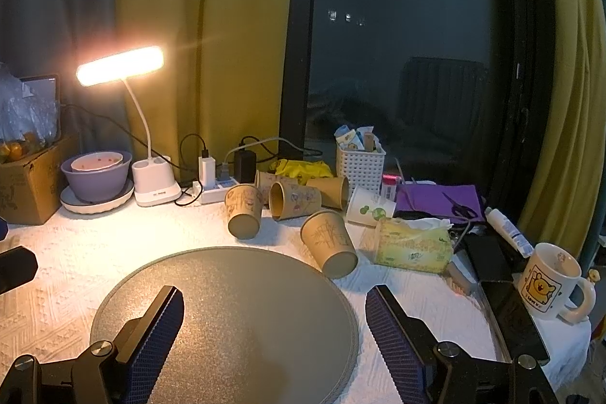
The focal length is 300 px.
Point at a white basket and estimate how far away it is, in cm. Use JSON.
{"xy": [362, 166], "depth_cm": 60.2}
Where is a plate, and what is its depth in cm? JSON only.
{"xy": [68, 199], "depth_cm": 52.6}
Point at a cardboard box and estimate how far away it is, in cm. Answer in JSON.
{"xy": [22, 190], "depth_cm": 41.5}
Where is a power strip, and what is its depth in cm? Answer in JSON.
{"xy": [215, 195], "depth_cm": 61.0}
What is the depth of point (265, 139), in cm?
60.9
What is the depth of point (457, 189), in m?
0.59
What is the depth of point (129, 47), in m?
0.48
